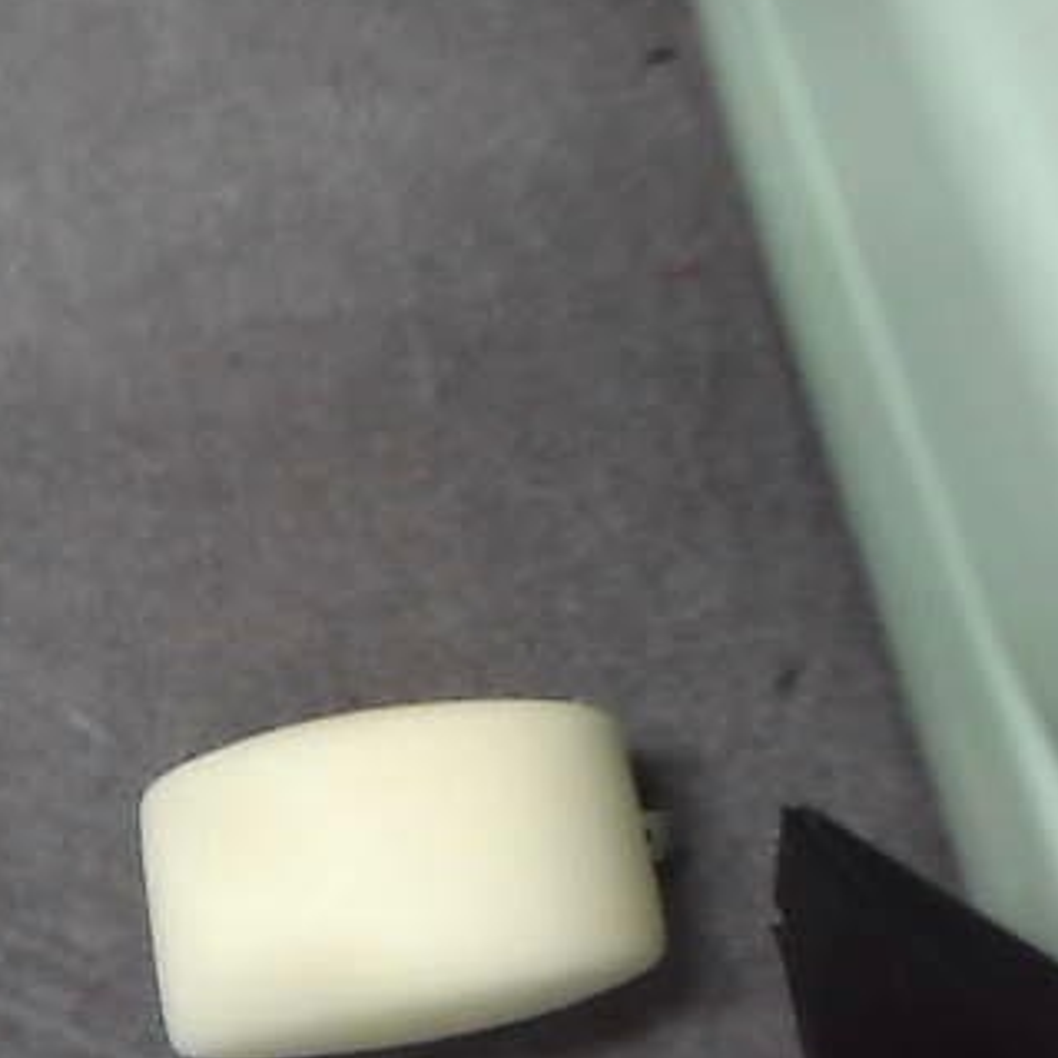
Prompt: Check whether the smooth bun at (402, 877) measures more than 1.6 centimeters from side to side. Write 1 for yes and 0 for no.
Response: 1

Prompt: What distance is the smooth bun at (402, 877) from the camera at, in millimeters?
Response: Around 165 millimeters

